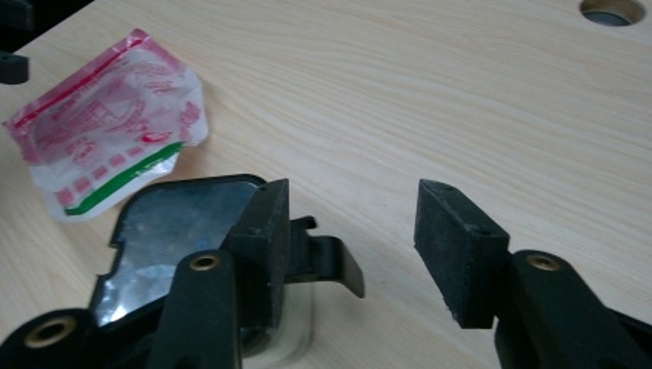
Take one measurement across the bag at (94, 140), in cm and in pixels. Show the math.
Actual size ≈ 14.3 cm
Opposite edges: (34, 182), (193, 73)
Size in the image = √((193 − 34)² + (182 − 73)²) = 193 px
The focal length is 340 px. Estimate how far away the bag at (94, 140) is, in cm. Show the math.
Distance = focal length × actual size / size in the image = 340 × 14.3 / 193 = 25.2 cm
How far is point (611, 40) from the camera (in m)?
0.279
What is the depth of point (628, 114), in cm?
24.0
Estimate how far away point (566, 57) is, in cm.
27.6
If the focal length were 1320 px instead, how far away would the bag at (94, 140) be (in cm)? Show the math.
Distance = focal length × actual size / size in the image = 1320 × 14.3 / 193 = 97.8 cm
